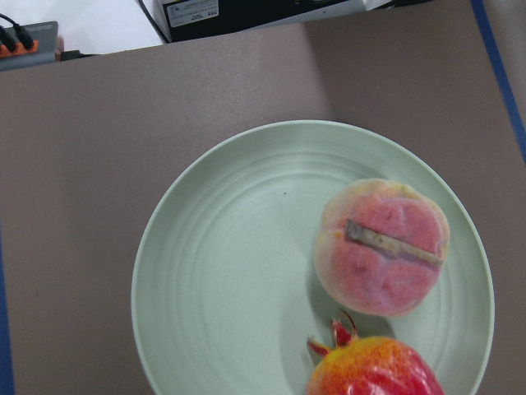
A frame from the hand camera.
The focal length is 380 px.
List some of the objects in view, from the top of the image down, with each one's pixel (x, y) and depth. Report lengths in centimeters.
light green plate: [228, 297], 25.5 cm
red yellow pomegranate: [371, 365], 19.5 cm

